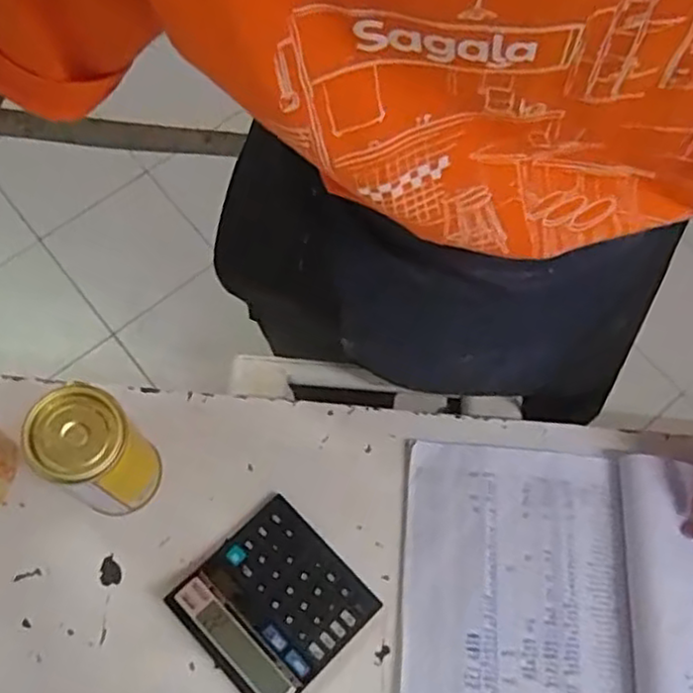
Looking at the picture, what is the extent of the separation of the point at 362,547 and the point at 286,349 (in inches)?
8.23

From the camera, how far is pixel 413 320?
0.51 meters

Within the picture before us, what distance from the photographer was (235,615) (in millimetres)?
549

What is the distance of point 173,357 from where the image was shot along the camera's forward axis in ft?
5.10

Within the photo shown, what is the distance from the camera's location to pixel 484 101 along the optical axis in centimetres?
33.3

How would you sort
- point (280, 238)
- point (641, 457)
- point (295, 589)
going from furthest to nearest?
point (641, 457), point (295, 589), point (280, 238)

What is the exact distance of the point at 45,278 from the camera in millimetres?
1590

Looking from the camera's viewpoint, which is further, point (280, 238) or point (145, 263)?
point (145, 263)

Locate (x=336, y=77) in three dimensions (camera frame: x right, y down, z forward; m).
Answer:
(-0.005, -0.120, 0.315)

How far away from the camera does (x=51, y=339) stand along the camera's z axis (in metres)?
1.58

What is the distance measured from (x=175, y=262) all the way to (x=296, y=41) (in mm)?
1478

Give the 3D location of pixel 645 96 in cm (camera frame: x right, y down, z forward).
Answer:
(13.2, -11.0, 31.8)

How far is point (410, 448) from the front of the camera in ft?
2.03

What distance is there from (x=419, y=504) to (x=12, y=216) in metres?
1.34

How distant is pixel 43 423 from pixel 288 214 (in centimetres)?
22.5

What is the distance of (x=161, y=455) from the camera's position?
0.61 meters

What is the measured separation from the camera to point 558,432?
0.65 meters

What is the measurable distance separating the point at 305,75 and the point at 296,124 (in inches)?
0.91

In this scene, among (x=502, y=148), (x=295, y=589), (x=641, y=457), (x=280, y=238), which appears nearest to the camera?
(x=502, y=148)

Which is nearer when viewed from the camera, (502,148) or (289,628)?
(502,148)

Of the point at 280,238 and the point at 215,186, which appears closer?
the point at 280,238

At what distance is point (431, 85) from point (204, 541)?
41.6cm

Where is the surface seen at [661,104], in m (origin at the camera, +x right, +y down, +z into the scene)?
(0.141, -0.108, 0.324)
